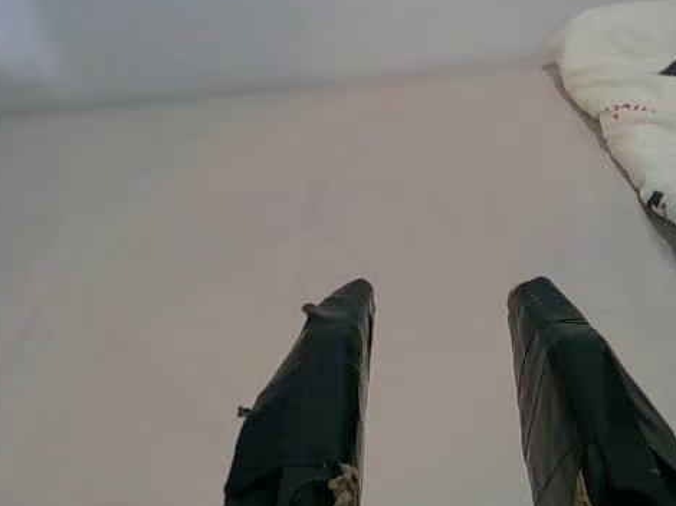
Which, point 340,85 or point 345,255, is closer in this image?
point 345,255

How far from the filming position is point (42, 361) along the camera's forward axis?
0.572 metres

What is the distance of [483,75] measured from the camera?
0.864 m

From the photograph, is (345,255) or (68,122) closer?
(345,255)

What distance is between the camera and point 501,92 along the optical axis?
0.816 meters

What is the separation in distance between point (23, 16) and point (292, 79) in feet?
1.404

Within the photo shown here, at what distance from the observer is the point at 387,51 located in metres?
0.893

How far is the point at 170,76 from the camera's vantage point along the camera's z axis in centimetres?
96.6

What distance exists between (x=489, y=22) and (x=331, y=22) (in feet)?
0.779

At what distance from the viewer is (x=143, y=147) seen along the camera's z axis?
0.864 meters

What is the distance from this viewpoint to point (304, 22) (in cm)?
88.1

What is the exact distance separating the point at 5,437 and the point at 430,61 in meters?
0.724

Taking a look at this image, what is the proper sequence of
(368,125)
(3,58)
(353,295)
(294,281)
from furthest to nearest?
(3,58)
(368,125)
(294,281)
(353,295)

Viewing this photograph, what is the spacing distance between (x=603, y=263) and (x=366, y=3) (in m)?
0.537

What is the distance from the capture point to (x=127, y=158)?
2.782ft

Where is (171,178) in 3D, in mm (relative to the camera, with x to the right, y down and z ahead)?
(-220, -99, 795)

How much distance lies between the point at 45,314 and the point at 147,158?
295 mm

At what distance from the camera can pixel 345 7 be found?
86.1 cm

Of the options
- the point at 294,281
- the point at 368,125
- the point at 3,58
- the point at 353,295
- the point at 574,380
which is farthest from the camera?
the point at 3,58

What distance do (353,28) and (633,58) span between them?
15.80 inches

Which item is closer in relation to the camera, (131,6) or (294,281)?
(294,281)

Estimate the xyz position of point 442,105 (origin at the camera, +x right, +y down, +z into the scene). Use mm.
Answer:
(148, -209, 816)

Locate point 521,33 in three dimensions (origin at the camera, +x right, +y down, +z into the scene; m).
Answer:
(0.276, -0.330, 0.852)
